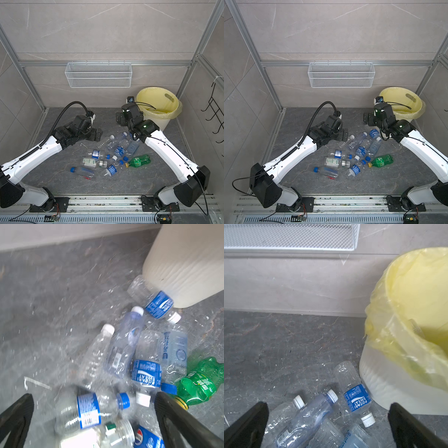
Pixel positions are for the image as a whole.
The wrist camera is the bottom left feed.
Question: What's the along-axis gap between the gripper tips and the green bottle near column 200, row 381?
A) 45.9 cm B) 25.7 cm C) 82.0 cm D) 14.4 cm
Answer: D

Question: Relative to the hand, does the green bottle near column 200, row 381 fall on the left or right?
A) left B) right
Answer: B

